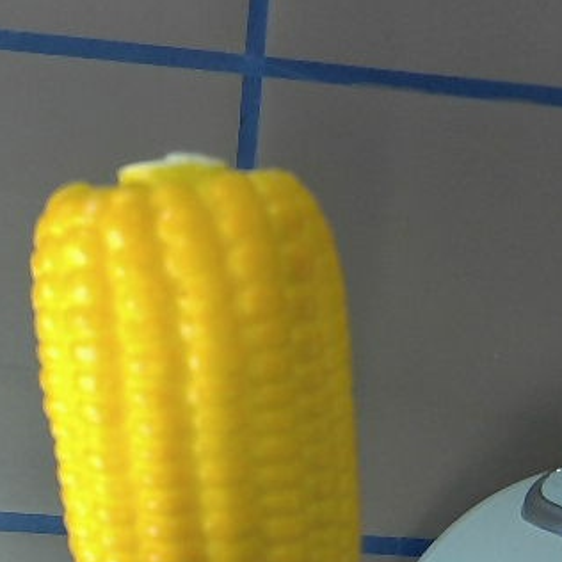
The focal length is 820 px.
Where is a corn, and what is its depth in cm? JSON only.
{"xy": [191, 305], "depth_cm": 11.3}
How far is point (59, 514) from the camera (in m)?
0.422
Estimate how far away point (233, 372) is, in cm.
11.5
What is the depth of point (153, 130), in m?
0.408
